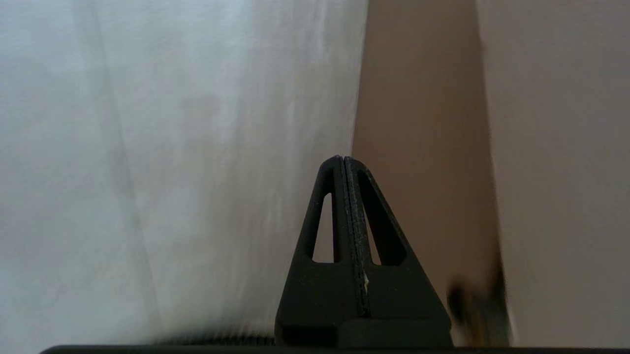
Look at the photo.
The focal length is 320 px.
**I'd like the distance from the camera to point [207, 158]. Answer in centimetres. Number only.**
19.7

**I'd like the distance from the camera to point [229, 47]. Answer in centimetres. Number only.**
17.6

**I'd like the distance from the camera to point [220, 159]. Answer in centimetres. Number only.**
20.2

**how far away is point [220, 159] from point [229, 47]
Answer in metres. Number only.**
0.066

